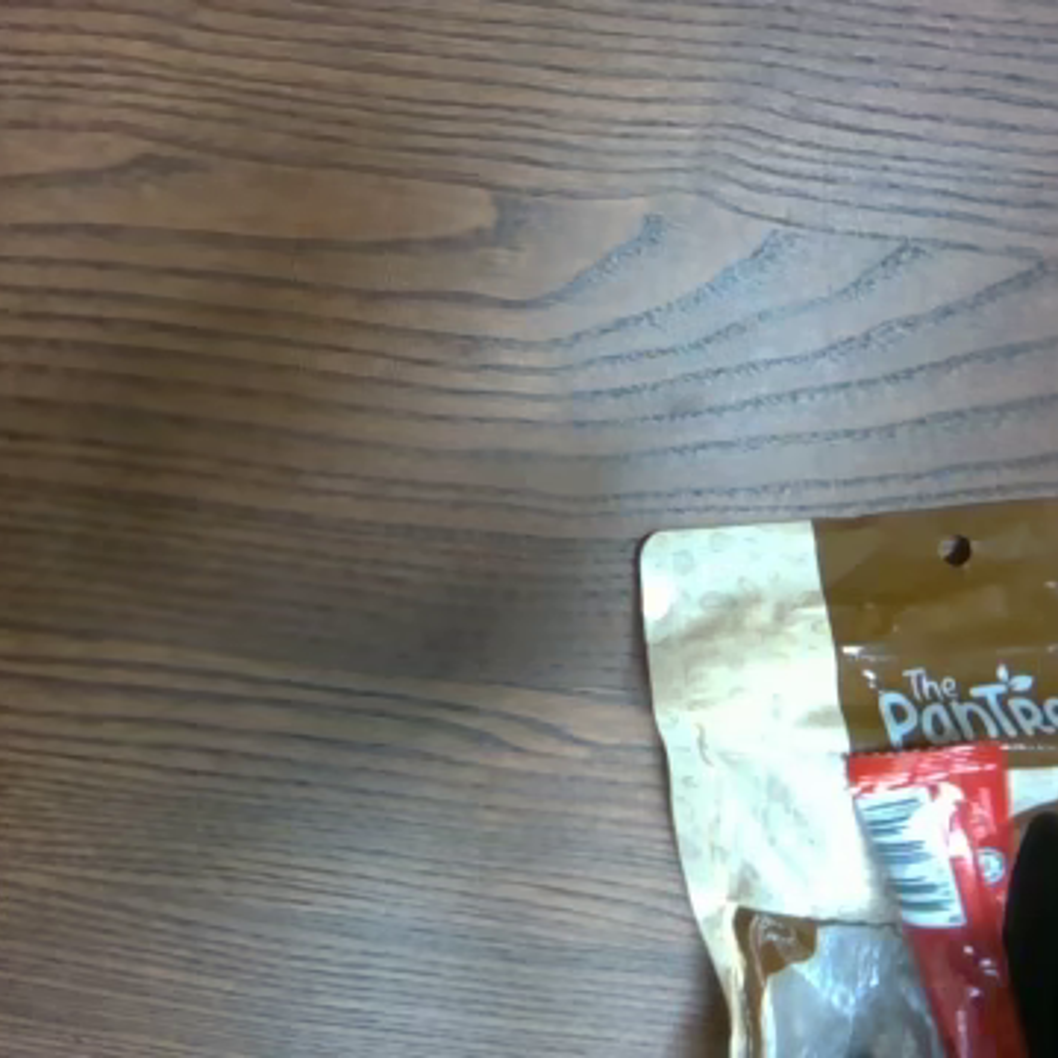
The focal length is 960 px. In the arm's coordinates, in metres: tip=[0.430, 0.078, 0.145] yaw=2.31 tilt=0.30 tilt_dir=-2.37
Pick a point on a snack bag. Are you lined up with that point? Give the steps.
Snack bag: pixel (1044, 627)
Going straight down, the gripper lands at: (481, 568)
Offset right in the picture: about 0.141 m
Offset up in the picture: about -0.012 m
Picture right, in the arm's axes = (cos(yaw), sin(yaw)) = (cos(2.31), sin(2.31)) = (-0.674, 0.739)
Picture up, in the arm's axes = (-sin(yaw), cos(yaw)) = (-0.739, -0.674)
Move = offset right * picture right + offset up * picture up = 0.141 * (-0.674, 0.739) + (-0.012) * (-0.739, -0.674) = (-0.086, 0.112) m
Goal = tip + move = (0.430, 0.078) + (-0.086, 0.112) = (0.344, 0.190) m
Length of the move = sqrt((-0.086)^2 + 0.112^2) = 0.141 m
Lined up (within 0.02 m)? 0.141 >= 0.02, so no
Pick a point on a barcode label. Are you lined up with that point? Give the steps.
Barcode label: pixel (900, 827)
Going straight down, the gripper lands at: (481, 568)
Offset right in the picture: about 0.100 m
Offset up in the picture: about -0.056 m
Picture right, in the arm's axes = (cos(yaw), sin(yaw)) = (cos(2.31), sin(2.31)) = (-0.674, 0.739)
Picture up, in the arm's axes = (-sin(yaw), cos(yaw)) = (-0.739, -0.674)
Move = offset right * picture right + offset up * picture up = 0.100 * (-0.674, 0.739) + (-0.056) * (-0.739, -0.674) = (-0.026, 0.112) m
Goal = tip + move = (0.430, 0.078) + (-0.026, 0.112) = (0.404, 0.190) m
Length of the move = sqrt((-0.026)^2 + 0.112^2) = 0.115 m
Lined up (within 0.02 m)? 0.115 >= 0.02, so no
